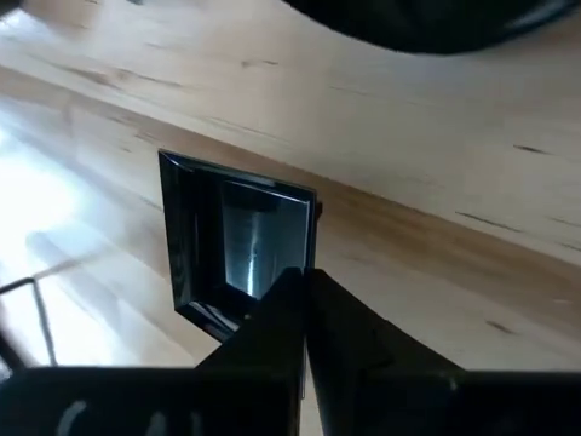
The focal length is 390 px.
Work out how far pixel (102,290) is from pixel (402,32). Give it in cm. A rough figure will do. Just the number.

27

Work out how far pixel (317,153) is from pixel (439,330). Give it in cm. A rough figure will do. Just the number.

7

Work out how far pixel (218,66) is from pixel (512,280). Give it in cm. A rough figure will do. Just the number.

12

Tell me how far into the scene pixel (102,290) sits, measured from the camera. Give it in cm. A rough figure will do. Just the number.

28

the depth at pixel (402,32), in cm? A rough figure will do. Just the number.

8

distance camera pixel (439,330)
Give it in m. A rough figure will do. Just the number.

0.12

